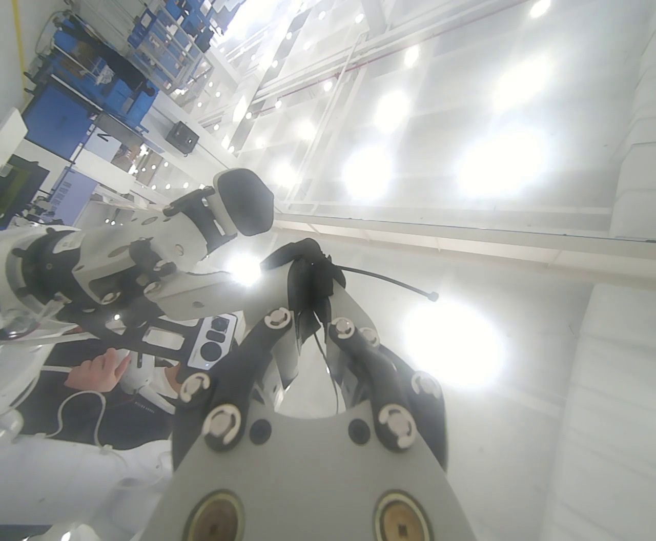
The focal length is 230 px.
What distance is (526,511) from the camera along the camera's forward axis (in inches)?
154.10

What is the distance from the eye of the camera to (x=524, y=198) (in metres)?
4.797

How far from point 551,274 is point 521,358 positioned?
1741 millimetres

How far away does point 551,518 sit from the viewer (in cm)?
375.6

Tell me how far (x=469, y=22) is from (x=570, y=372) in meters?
9.610

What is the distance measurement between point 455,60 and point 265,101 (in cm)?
774.7

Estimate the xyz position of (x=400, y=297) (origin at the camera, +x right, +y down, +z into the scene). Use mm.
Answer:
(2159, 741, 5792)

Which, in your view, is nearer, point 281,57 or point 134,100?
point 134,100

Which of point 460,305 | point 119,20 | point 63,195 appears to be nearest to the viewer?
point 119,20

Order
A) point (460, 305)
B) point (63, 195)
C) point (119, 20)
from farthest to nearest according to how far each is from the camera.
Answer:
point (63, 195) → point (460, 305) → point (119, 20)

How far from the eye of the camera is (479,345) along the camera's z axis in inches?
187.21

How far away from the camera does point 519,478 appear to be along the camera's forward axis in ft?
13.249

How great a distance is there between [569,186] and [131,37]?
8275 mm

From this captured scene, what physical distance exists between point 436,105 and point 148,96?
24.067 feet

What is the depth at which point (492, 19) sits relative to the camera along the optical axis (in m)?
6.416

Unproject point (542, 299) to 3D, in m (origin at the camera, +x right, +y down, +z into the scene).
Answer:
(4.408, 0.606, 4.436)

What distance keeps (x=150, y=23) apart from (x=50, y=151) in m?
3.030

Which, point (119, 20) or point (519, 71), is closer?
point (119, 20)

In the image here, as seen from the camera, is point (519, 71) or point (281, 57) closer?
point (519, 71)

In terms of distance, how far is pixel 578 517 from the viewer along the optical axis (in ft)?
11.826

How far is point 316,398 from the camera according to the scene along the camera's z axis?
5372 millimetres

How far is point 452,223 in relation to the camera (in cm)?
539.7

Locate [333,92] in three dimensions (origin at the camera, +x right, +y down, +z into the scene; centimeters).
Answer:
(70.8, -681.9, 883.2)
